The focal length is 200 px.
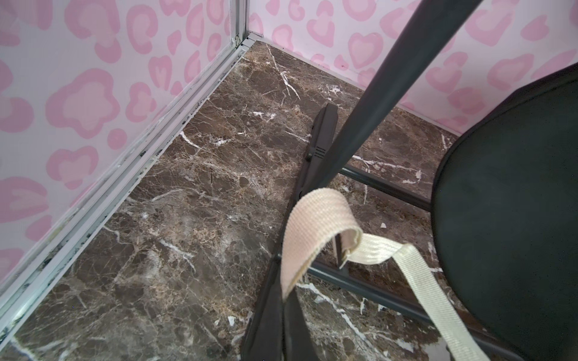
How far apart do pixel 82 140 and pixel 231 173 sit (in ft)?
0.661

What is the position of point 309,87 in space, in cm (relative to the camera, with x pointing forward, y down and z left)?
(44.1, -18.8, -5.9)

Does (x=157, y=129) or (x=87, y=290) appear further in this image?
(x=157, y=129)

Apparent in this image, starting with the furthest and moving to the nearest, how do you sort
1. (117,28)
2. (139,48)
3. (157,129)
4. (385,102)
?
(157,129), (139,48), (117,28), (385,102)

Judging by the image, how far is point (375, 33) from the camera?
419 mm

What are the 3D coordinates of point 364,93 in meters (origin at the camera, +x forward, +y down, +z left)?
(0.137, -0.055, -0.056)

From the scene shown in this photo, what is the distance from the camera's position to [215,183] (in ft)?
1.020

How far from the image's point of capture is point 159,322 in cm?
23.0

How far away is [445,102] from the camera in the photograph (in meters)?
0.464

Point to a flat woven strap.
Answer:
[315,219]

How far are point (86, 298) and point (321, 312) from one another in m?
0.276

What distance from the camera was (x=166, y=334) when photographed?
8.92 inches

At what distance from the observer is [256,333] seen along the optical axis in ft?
0.219

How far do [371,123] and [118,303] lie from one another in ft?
1.033

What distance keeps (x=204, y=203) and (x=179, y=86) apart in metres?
0.257

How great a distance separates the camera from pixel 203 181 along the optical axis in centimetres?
30.9

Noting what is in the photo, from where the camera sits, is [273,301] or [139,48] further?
[139,48]

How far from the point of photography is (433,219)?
0.584 feet
